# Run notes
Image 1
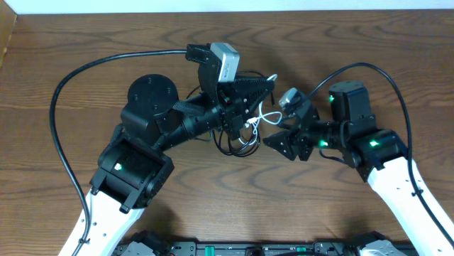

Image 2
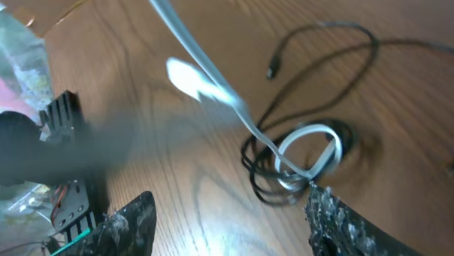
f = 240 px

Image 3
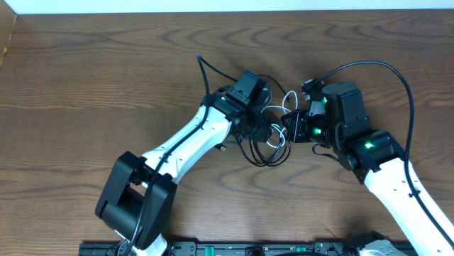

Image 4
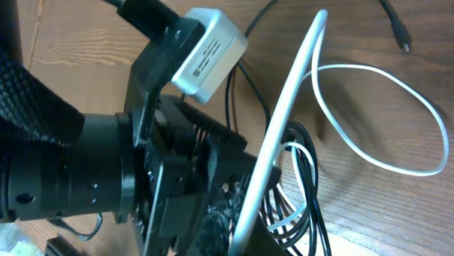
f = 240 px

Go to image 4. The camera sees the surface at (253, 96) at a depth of 303 millimetres.
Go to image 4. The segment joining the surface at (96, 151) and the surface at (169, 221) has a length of 52 millimetres.
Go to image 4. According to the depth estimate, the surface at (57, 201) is 116 millimetres from the camera.
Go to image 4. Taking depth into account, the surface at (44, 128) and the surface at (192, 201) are 74 millimetres apart.
